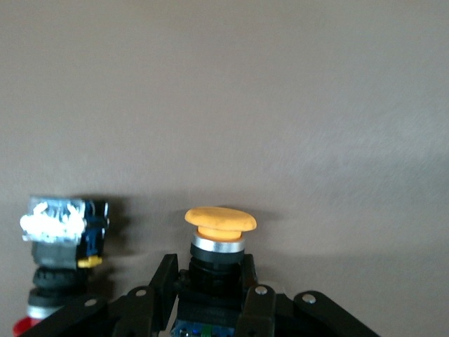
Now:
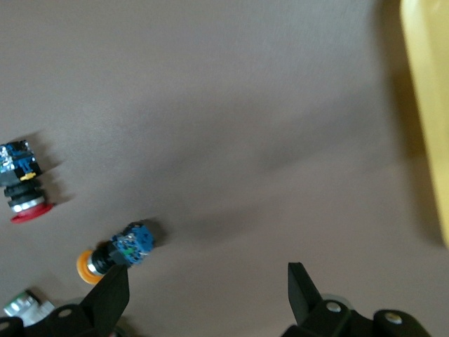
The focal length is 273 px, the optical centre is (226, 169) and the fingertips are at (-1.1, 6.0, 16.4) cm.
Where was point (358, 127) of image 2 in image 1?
out of view
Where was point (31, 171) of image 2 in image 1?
[96, 253]
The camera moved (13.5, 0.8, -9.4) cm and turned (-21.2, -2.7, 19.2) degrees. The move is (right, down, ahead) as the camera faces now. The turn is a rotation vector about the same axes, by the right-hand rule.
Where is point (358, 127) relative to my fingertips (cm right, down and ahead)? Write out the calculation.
In image 1: out of view, so can't triangulate
Depth ≈ 24.4 cm
Right of the camera ≈ 12.0 cm
Down from the camera ≈ -3.8 cm
Offset = (right, down, depth) - fingertips = (12.0, -3.8, 24.4) - (-1.1, 6.0, 16.4) = (13.1, -9.8, 8.0) cm
Between the fingers? no
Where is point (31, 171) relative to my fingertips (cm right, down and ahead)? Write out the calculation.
In image 1: (96, 253)
Lens distortion: small
With the camera's turn undone = (96, 253) rotated by (21.2, 2.7, -19.2) degrees = (135, 183)
Shift in x = 135 - 31 = 104 px
Pixels from centre = 135 - 226 = -91 px
Depth = (focal length * move right - pixels from centre * move ahead) / shift = (273 * 13.5 - (-91) * (-9.4)) / 104 = (3685.5 - 855.4) / 104 = 2830.1 / 104 = 27.2 cm
Right of the camera ≈ -19.6 cm
Down from the camera ≈ 0.2 cm
Offset = (right, down, depth) - fingertips = (-19.6, 0.2, 27.2) - (-1.1, 6.0, 16.4) = (-18.5, -5.8, 10.8) cm
Between the fingers? no
